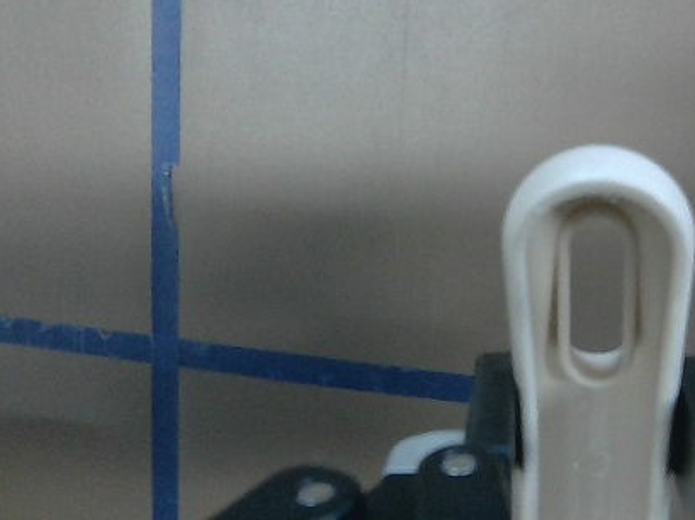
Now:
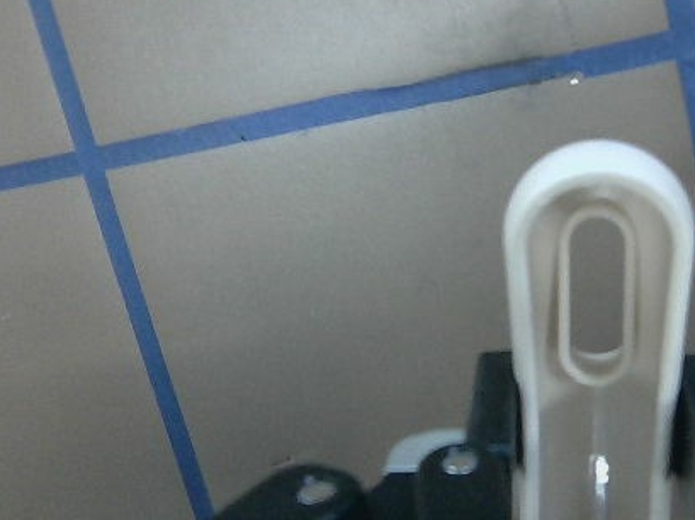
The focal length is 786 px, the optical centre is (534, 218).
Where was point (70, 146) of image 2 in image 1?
out of view
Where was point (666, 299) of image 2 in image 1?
moved
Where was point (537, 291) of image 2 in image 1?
moved
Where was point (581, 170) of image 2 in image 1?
moved
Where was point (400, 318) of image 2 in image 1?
out of view
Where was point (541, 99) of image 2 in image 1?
out of view
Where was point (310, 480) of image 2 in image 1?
on the gripper
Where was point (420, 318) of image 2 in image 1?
out of view
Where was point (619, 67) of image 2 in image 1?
out of view
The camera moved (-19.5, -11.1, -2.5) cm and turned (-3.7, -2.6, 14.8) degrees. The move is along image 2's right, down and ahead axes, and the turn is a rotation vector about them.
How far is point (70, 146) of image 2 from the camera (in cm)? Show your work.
Match in image 1: out of view, so can't triangulate
Depth ~ 31.4 cm
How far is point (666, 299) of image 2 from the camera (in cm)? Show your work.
Match in image 1: it moved, so can't triangulate
Depth ~ 13.6 cm
